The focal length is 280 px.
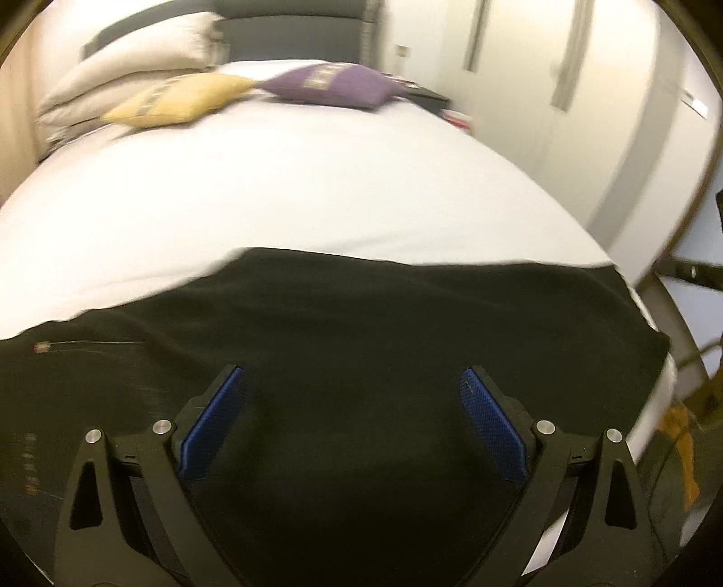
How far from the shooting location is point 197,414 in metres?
0.076

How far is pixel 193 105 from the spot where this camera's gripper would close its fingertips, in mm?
823

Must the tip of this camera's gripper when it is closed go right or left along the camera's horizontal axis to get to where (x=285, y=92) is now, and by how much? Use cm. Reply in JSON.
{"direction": "left", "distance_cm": 22.2}

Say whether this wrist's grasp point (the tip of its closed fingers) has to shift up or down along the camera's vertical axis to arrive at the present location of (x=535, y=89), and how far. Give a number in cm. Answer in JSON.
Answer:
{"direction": "up", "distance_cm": 118.1}

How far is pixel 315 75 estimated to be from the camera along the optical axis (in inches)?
27.10

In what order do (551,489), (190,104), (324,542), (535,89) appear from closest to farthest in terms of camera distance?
(551,489) → (324,542) → (190,104) → (535,89)

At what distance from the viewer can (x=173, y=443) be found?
0.061 m

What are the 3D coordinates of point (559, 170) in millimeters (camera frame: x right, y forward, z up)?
(1050, 1077, 661)

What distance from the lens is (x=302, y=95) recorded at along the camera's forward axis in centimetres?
69.5

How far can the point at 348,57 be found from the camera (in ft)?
4.133

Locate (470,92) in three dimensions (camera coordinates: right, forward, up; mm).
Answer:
(776, 1433, 1401)

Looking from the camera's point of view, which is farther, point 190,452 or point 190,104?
point 190,104

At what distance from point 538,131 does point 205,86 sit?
5.084 ft

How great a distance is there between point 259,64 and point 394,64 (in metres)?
0.982

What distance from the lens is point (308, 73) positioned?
70.1 centimetres

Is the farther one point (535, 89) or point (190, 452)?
point (535, 89)

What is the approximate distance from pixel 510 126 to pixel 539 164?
30.7cm

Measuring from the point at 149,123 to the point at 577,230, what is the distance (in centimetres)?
109.2

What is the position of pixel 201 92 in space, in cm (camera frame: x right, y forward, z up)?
(-44.5, 56.5, 59.4)

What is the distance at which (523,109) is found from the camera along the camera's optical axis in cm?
112.5

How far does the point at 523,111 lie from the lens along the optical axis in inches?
44.67

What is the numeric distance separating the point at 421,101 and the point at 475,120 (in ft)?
1.244

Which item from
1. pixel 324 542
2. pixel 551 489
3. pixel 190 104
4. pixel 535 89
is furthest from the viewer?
pixel 535 89

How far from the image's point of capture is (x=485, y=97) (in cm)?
133.9

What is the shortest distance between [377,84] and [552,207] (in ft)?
2.140

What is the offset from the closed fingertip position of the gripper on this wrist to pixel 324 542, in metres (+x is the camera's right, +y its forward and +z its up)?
(-0.016, -0.027, -0.088)

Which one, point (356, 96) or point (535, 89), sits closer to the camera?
point (356, 96)
